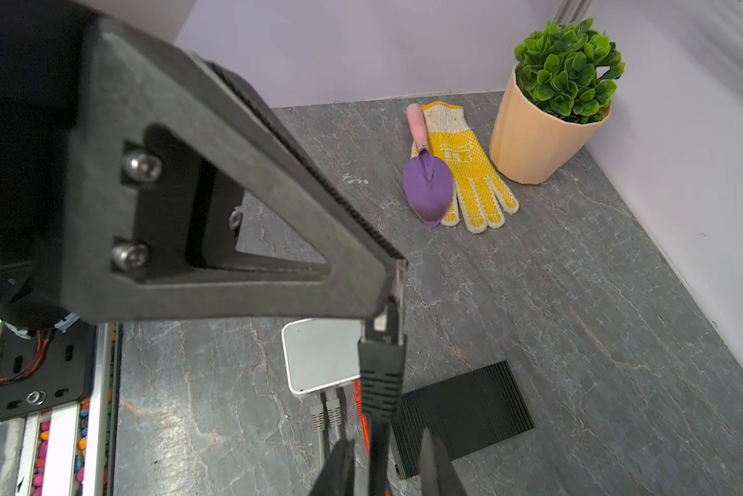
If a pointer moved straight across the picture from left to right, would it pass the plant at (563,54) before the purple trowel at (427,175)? no
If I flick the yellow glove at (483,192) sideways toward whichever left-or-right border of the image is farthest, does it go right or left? left
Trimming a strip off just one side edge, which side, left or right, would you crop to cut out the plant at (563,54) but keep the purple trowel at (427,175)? right
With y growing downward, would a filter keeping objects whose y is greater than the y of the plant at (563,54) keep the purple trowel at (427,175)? yes
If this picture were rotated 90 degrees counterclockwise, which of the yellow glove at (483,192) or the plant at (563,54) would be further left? the plant
